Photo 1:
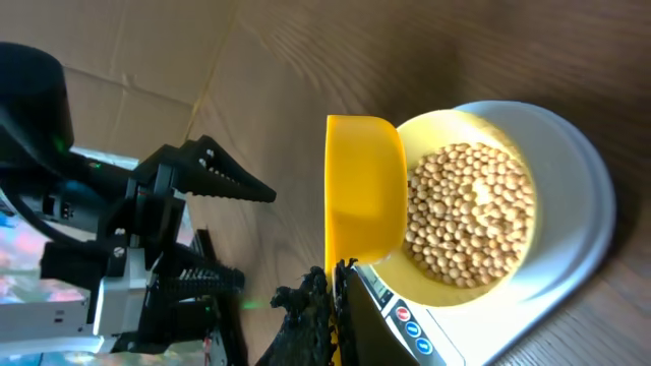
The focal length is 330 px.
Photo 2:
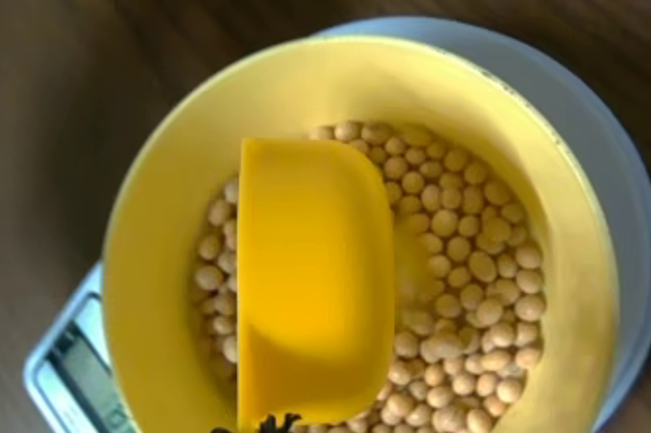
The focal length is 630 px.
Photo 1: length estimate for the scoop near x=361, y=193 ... 5.9 centimetres.
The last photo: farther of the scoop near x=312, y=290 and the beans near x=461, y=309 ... The beans.
